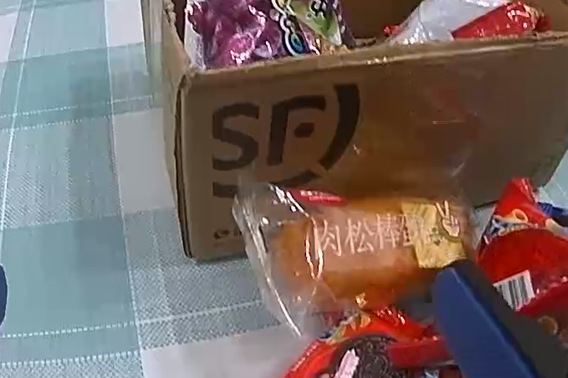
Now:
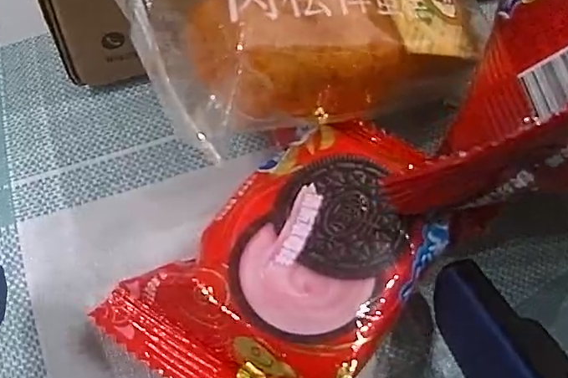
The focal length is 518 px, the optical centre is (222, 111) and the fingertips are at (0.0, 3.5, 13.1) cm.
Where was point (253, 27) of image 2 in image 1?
[327, 261]
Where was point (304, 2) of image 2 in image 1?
[358, 243]
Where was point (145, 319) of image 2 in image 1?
out of view
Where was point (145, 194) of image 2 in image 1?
[235, 340]
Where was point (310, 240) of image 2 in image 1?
out of view
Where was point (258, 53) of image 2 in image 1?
[327, 276]
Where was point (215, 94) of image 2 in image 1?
[300, 296]
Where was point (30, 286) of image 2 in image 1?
out of view
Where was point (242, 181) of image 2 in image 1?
[308, 345]
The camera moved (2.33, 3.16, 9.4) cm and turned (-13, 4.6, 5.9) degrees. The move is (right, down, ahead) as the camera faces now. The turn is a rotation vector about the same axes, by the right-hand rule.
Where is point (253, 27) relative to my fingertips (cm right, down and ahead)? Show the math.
Match in image 1: (327, 261)
Lens distortion: too large to triangulate
Depth ≈ 13.6 cm
Right of the camera = (x - centre x) × depth / focal length = (253 - 222) × 13.6 / 518 = 0.8 cm
Down from the camera = (y - centre y) × depth / focal length = (27 - 111) × 13.6 / 518 = -2.2 cm
From the fingertips = (right, down, depth) - fingertips = (0.8, -2.2, 13.6) - (0.0, 3.5, 13.1) = (0.8, -5.7, 0.5) cm
Is that point where the fingertips would close? no
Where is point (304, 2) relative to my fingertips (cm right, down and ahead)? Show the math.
Match in image 1: (358, 243)
Lens distortion: too large to triangulate
Depth ≈ 14.5 cm
Right of the camera = (x - centre x) × depth / focal length = (304 - 222) × 14.5 / 518 = 2.3 cm
Down from the camera = (y - centre y) × depth / focal length = (2 - 111) × 14.5 / 518 = -3.1 cm
From the fingertips = (right, down, depth) - fingertips = (2.3, -3.1, 14.5) - (0.0, 3.5, 13.1) = (2.3, -6.6, 1.4) cm
Is that point where the fingertips would close? no
